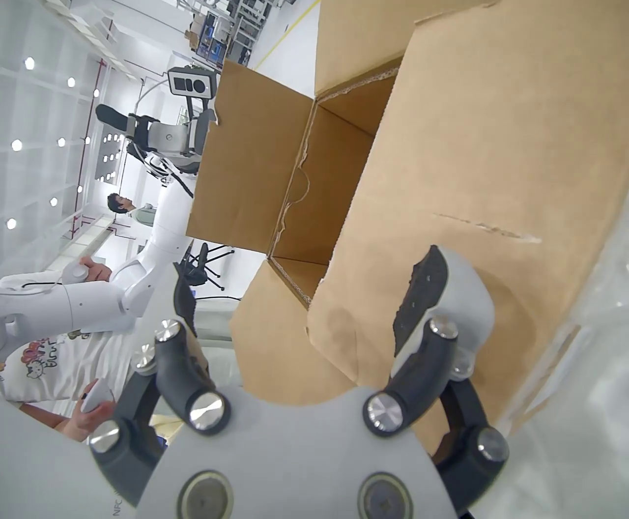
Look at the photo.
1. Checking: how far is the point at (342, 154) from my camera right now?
0.342m
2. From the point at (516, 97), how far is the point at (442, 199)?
0.057m
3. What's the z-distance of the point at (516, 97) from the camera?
0.098m
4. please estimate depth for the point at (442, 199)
0.118m
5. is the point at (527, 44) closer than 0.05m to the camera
no
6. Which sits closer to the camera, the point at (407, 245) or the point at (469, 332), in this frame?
the point at (469, 332)
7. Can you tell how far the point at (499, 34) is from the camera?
0.106m
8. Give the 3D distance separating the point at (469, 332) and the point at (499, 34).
0.150m
